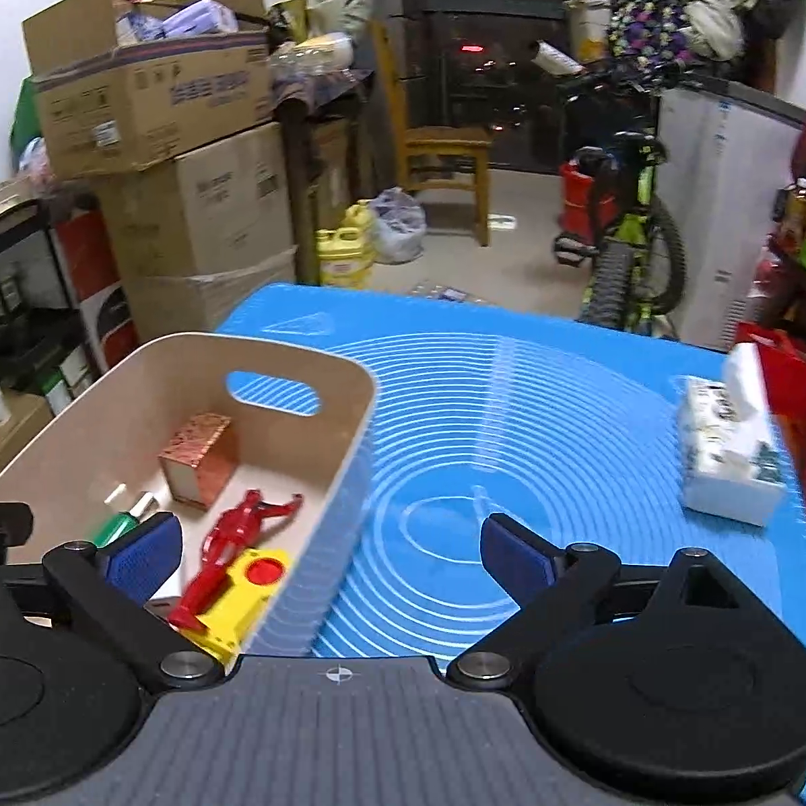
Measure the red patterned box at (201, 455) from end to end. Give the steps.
Real size: about 8.0 cm
Endpoints: (173, 498), (227, 416)
Size in the image = sqrt((227 - 173)^2 + (498 - 416)^2) = 98 px
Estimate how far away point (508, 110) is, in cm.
255.0
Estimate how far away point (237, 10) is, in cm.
87.5
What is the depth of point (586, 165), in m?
1.71
